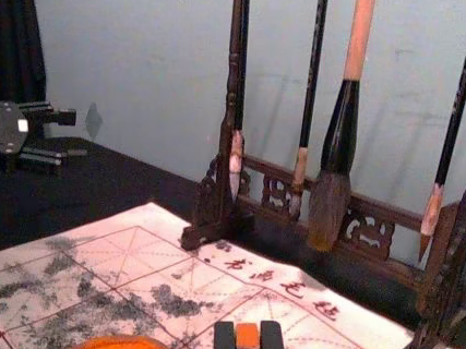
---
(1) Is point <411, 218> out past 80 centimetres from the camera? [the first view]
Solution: nope
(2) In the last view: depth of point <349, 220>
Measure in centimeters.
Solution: approx. 36.6 centimetres
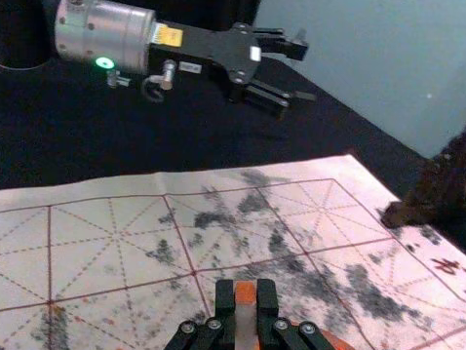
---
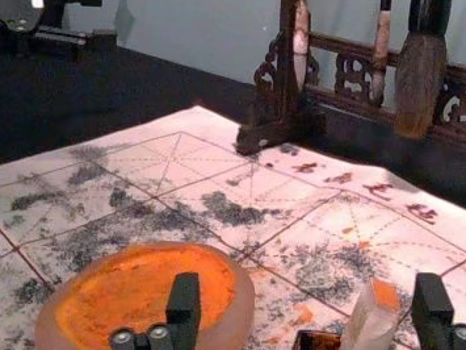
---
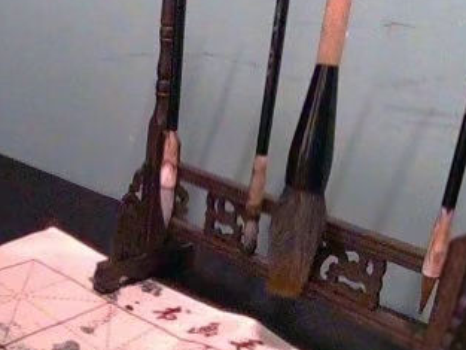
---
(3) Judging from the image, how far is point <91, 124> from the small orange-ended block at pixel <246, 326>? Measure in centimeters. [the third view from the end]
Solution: approx. 37.6 centimetres
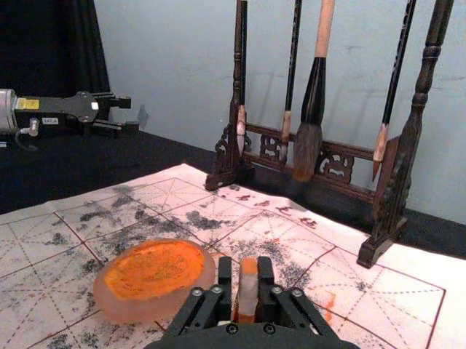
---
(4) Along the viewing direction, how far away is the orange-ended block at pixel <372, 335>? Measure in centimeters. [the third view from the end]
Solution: approx. 16.7 centimetres
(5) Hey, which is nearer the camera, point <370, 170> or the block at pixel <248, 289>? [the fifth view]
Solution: the block at pixel <248, 289>
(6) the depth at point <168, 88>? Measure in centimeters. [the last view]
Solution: approx. 74.5 centimetres
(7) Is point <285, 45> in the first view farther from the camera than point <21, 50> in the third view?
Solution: yep
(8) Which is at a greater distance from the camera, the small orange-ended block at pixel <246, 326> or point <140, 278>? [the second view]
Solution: point <140, 278>
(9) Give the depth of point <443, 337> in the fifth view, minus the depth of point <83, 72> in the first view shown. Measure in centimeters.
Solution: -65.7 centimetres
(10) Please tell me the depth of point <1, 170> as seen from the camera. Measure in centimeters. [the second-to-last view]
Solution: approx. 72.7 centimetres
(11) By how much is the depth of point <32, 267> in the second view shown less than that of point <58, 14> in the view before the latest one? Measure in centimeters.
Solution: 41.4 centimetres
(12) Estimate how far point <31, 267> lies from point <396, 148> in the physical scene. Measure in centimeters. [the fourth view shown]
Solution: approx. 31.3 centimetres
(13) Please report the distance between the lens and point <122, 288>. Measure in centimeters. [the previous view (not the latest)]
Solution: approx. 46.9 centimetres
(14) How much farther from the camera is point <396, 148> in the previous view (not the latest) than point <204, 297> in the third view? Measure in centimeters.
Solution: 20.3 centimetres
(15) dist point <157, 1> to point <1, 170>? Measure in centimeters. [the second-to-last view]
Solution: approx. 30.7 centimetres
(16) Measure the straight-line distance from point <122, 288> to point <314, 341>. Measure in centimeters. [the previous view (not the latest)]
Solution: approx. 15.7 centimetres
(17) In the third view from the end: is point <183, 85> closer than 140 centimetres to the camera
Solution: yep
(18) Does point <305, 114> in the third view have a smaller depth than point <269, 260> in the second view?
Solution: nope
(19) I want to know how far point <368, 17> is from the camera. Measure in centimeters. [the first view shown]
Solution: approx. 30.8 centimetres
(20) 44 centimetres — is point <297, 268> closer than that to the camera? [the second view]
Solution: yep
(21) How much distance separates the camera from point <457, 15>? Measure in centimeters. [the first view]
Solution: approx. 40.0 centimetres
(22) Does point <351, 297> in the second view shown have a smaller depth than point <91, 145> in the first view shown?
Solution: yep
